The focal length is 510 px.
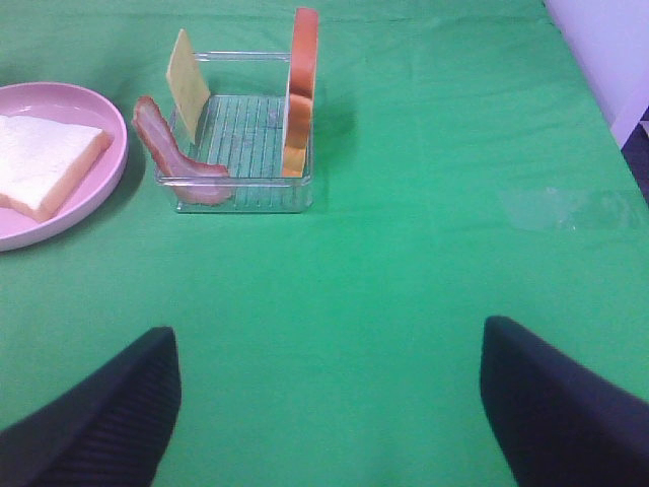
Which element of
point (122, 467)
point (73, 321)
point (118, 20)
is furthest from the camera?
point (118, 20)

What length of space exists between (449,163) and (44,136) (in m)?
0.388

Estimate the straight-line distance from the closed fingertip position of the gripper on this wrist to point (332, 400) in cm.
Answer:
24.9

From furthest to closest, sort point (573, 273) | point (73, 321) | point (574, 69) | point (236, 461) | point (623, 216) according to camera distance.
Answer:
point (574, 69) → point (623, 216) → point (573, 273) → point (73, 321) → point (236, 461)

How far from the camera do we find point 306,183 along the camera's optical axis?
0.444 metres

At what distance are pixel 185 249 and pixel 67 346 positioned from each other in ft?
0.372

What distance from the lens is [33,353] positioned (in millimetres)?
372

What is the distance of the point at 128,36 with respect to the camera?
0.637m

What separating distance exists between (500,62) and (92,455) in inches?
24.96

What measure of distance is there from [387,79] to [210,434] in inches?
16.69

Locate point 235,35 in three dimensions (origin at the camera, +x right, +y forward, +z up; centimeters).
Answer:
(-11.2, 64.5, 24.0)

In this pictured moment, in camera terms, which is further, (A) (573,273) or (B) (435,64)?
(B) (435,64)

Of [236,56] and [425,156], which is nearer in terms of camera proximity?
[425,156]

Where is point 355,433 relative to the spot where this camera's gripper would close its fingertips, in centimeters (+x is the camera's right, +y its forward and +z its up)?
(2.0, 21.9, -10.7)

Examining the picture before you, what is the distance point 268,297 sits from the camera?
40.4 cm

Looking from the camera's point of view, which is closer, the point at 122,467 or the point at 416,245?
the point at 122,467

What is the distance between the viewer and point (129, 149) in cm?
50.9

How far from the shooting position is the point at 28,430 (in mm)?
76

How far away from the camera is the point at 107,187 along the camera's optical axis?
1.474 ft

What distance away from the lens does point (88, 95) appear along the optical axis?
1.701 ft

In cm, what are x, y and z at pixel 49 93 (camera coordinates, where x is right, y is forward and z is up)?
(-28.4, 52.9, 13.6)

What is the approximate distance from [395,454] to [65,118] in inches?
17.73

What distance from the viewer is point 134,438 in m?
0.094

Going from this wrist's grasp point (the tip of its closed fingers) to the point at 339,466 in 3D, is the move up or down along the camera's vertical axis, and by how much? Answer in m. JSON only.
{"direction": "down", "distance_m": 0.123}

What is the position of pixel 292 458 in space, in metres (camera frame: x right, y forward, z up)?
(-0.021, 0.330, -0.150)

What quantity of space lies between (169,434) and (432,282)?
1.069 feet

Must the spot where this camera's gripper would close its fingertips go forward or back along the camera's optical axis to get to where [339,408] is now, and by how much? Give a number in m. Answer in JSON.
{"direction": "forward", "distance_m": 0.229}
